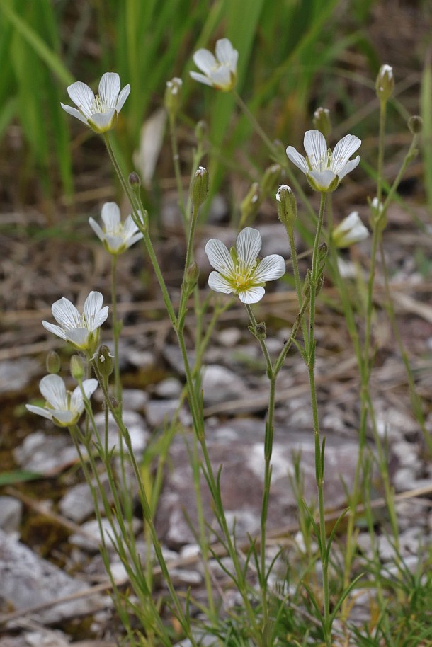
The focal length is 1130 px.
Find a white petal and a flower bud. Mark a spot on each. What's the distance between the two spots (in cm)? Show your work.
White petal: pixel (316, 149), depth ≈ 27.3 cm
Flower bud: pixel (286, 205), depth ≈ 26.0 cm
Offset across the image ≈ 1.7 cm
Depth offset = 27.3 - 26.0 = 1.3 cm
Total distance = √(offset across the image² + depth offset²) = √(1.7² + 1.3²) = 2.1 cm
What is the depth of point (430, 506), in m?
0.393
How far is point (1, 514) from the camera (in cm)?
39.6
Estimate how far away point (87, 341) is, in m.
0.269
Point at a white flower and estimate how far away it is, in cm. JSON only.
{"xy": [242, 267], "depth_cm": 27.7}
